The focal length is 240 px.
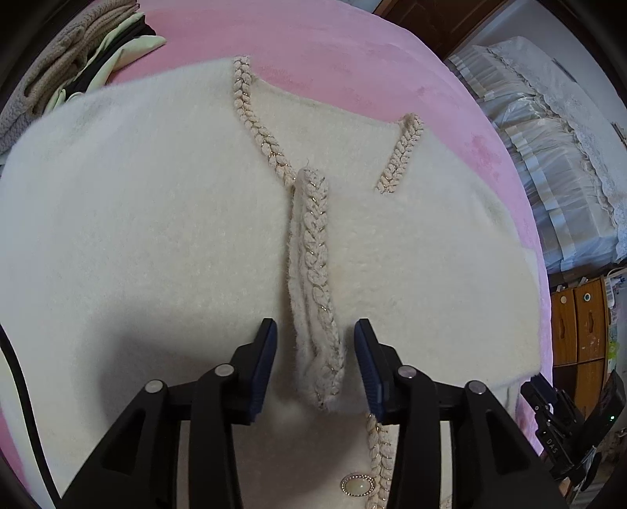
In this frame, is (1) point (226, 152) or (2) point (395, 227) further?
(2) point (395, 227)

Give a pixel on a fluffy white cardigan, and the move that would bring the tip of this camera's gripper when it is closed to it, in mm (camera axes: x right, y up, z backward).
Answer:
(149,243), offset (-82, 46, 29)

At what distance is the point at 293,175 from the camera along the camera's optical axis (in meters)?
0.146

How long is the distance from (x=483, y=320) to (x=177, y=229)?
0.831 ft

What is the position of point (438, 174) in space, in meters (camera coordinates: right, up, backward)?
(0.127, 0.092, -0.209)

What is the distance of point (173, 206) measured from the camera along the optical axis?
111 millimetres

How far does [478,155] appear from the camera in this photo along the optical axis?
0.320 m

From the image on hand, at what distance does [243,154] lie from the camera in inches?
5.38

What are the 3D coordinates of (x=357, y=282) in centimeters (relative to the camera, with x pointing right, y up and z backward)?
(2.6, -1.0, -13.9)

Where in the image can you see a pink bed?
[353, 51]

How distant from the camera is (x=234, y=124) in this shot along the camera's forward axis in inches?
5.53

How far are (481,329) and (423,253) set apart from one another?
10.3cm

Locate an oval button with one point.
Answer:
[357, 486]

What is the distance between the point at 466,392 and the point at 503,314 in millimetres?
213

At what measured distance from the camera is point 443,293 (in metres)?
0.167

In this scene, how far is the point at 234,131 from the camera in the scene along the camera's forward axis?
0.139m

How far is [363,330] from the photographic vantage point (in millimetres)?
104

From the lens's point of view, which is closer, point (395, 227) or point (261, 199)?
point (261, 199)

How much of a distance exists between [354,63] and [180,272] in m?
0.369

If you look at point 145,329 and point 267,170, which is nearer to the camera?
point 145,329
